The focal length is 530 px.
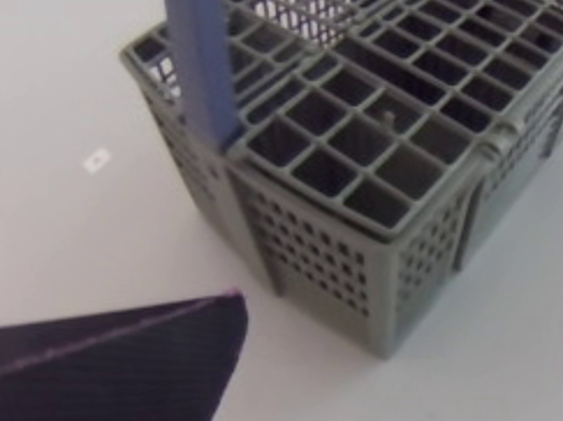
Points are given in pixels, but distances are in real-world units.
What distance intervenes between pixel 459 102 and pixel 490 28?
0.151 feet

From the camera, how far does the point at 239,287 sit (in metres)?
0.28

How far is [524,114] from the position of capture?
16.1 centimetres

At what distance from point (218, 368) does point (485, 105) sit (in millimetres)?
136

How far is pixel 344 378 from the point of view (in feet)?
0.80

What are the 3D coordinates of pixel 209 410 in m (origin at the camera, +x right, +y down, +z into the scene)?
(-0.015, 0.037, 0.092)

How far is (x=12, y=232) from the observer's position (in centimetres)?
32.3

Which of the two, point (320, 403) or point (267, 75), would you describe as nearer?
point (267, 75)

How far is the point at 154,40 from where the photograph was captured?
21.6 cm

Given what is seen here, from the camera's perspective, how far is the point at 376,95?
17.3 cm

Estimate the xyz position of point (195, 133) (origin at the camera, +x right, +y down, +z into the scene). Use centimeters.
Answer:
(-3.0, -2.6, 17.5)

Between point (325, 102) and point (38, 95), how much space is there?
31.7cm

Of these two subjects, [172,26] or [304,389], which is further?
[304,389]

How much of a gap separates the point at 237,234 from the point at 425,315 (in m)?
0.10

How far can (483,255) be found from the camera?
264 millimetres

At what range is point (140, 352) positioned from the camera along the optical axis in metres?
0.07

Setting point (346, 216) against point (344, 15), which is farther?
point (344, 15)

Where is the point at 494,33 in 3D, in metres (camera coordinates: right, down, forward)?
(0.083, -0.071, 0.188)

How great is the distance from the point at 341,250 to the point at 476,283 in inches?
4.72

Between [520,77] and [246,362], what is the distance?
18.2 centimetres

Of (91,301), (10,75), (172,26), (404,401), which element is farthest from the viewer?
(10,75)

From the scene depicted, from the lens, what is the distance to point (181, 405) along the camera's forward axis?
8.2 cm

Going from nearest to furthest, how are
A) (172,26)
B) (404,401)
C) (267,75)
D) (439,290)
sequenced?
(172,26) → (267,75) → (404,401) → (439,290)
